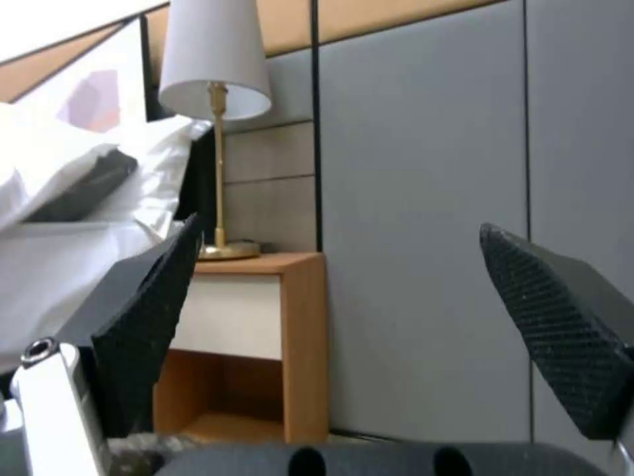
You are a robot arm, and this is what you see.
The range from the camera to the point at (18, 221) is 23.4 inches.
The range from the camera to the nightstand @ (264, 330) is 27.8 inches.
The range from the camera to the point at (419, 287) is 35.0 inches.
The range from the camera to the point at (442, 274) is 34.1 inches.
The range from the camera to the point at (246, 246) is 34.1 inches.
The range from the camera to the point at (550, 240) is 30.4 inches.
